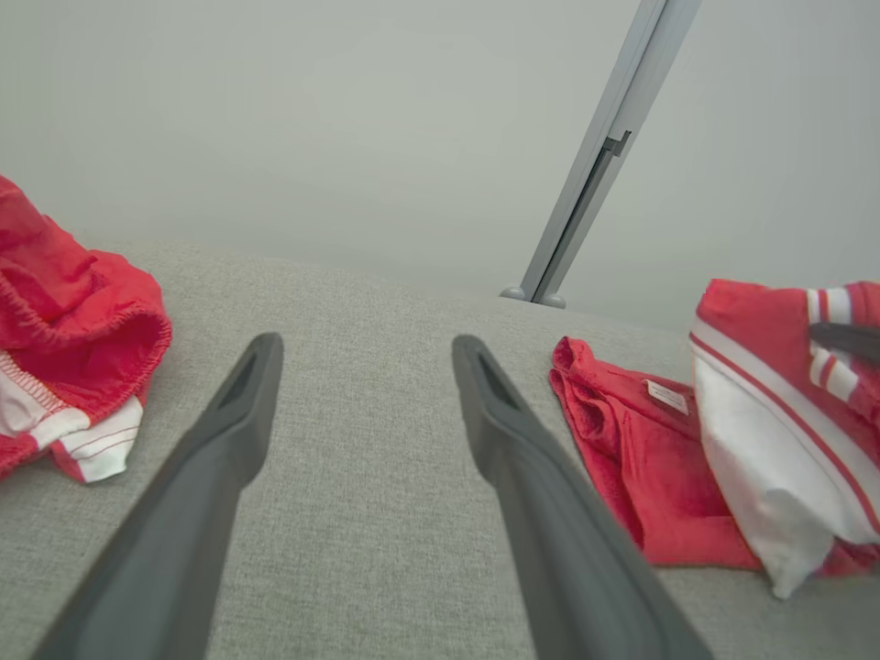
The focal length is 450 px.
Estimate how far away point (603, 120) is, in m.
0.596
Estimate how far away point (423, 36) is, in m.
0.551
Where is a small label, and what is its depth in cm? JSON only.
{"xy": [658, 390], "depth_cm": 30.2}
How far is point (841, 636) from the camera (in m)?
0.197
